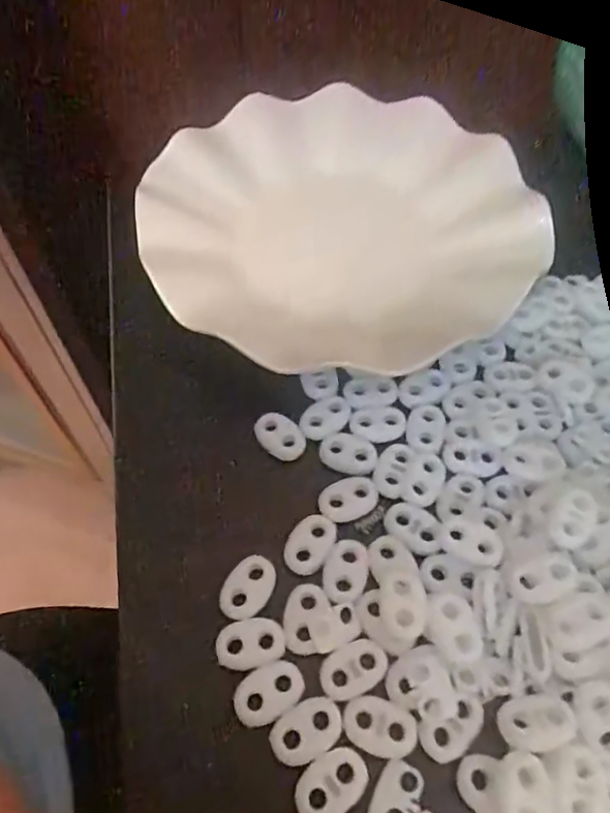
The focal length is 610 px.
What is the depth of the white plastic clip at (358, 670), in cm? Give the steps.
Endpoints: (322, 688), (385, 654)
Actual size: about 2.3 cm
Size in pixels = sqrt((385 - 322)^2 + (688 - 654)^2) = 72 px
Depth = focal length * actual size / size in pixels = 610 * 2.3 / 72 = 19.5 cm
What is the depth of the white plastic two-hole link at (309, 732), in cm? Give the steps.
Endpoints: (273, 753), (339, 709)
Actual size: about 2.4 cm
Size in pixels = sqrt((339 - 273)^2 + (753 - 709)^2) = 79 px
Depth = focal length * actual size / size in pixels = 610 * 2.4 / 79 = 18.5 cm
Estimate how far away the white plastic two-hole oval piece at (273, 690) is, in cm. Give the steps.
Endpoints: (236, 717), (298, 668)
Actual size: about 2.4 cm
Size in pixels = sqrt((298 - 236)^2 + (717 - 668)^2) = 79 px
Depth = focal length * actual size / size in pixels = 610 * 2.4 / 79 = 18.5 cm
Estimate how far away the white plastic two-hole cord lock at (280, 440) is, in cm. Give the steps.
Endpoints: (259, 417), (301, 456)
Actual size: about 2.2 cm
Size in pixels = sqrt((301 - 259)^2 + (456 - 417)^2) = 57 px
Depth = focal length * actual size / size in pixels = 610 * 2.2 / 57 = 23.5 cm
